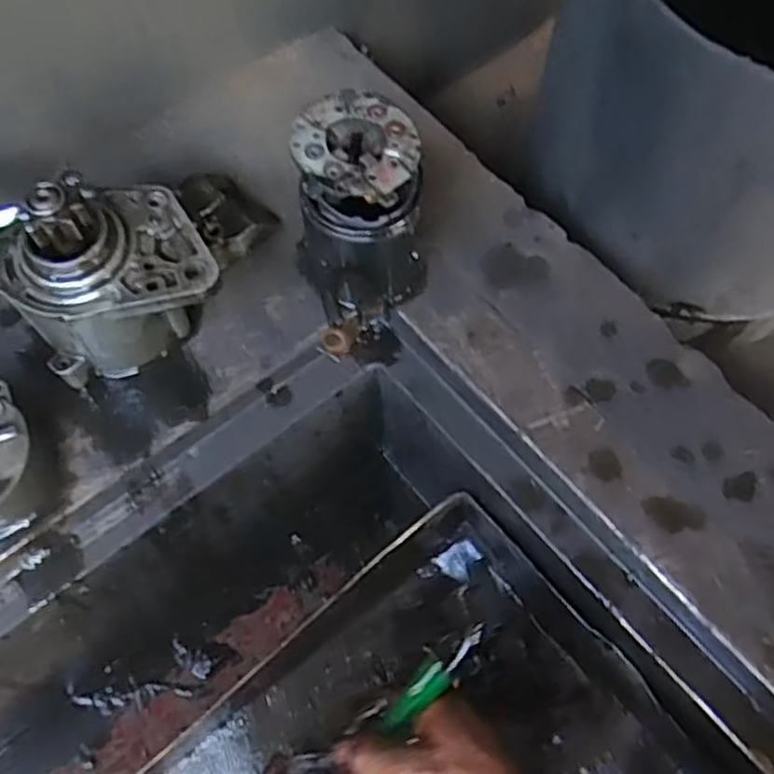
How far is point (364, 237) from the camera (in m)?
0.424
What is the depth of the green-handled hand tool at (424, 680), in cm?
42.7
